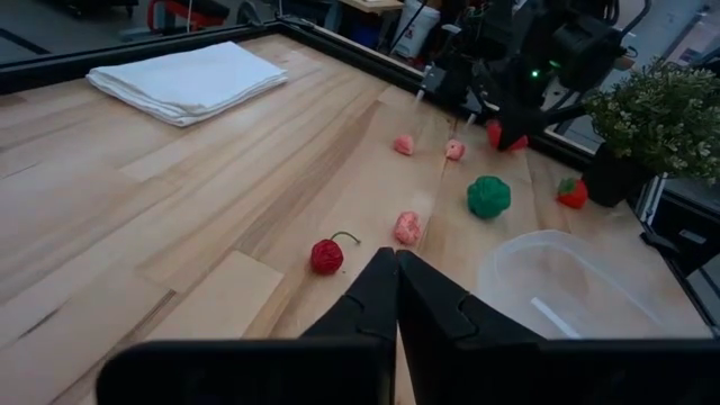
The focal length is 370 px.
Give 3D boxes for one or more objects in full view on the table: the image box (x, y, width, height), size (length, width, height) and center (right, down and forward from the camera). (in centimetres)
red cherry: [310, 232, 50, 42], [3.0, 2.5, 1.7], [-2.4, 4.3, 28.7] cm

